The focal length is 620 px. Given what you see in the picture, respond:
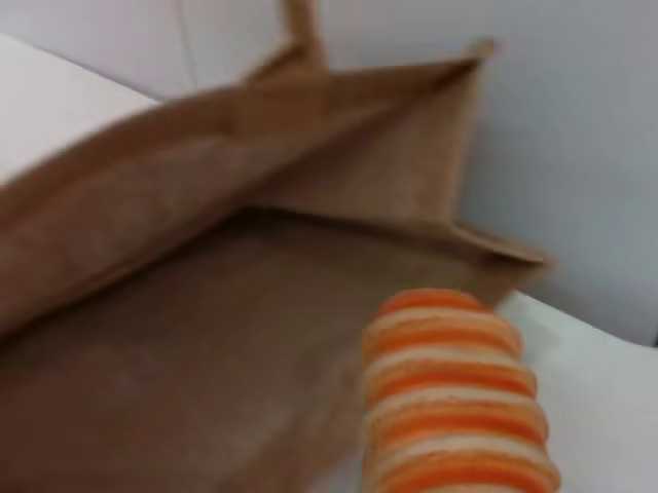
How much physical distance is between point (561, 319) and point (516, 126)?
0.390 feet

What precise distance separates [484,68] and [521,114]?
3.2 cm

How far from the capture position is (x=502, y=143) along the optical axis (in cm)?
36.2

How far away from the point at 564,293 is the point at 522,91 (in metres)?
0.138

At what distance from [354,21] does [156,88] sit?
0.246 meters

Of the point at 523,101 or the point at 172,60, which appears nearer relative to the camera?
the point at 523,101

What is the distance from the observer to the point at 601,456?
0.311 meters

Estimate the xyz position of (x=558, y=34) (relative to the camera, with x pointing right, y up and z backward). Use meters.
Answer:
(0.107, 0.103, -0.302)

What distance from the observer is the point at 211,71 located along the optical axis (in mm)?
490

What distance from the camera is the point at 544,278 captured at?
1.326 feet

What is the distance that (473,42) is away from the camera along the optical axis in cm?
33.4

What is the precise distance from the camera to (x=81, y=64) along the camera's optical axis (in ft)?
2.010

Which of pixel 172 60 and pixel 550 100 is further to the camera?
pixel 172 60

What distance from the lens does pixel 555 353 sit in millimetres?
357

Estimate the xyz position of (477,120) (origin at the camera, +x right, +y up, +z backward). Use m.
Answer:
(0.082, 0.074, -0.364)

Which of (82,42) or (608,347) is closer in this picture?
(608,347)

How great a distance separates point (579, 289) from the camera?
0.391 metres
